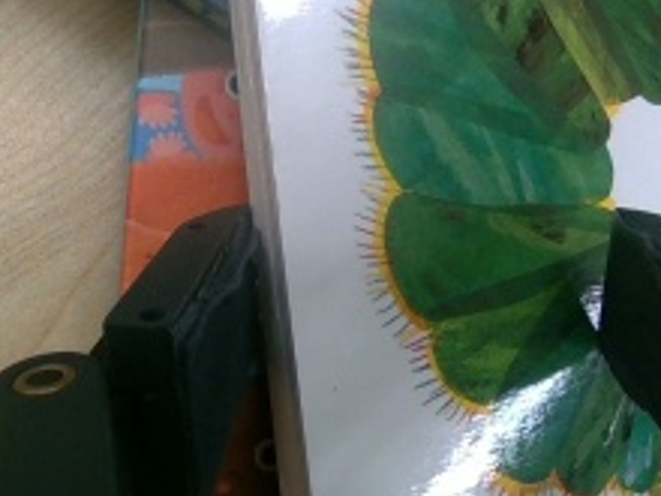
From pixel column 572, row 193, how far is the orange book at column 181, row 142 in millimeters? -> roughly 62 millimetres
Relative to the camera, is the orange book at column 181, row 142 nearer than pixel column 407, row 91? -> no
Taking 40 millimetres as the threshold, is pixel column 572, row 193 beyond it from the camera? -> yes
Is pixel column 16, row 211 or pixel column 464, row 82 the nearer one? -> pixel column 464, row 82
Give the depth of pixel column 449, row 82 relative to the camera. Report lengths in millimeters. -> roughly 89 millimetres
